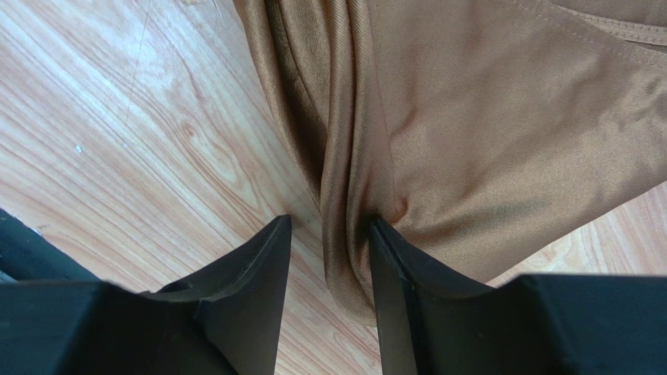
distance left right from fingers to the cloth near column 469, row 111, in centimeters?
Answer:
Roughly 6.4cm to the right for the cloth near column 469, row 111.
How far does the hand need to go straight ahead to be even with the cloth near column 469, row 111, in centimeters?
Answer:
4.1cm in the pointing direction.
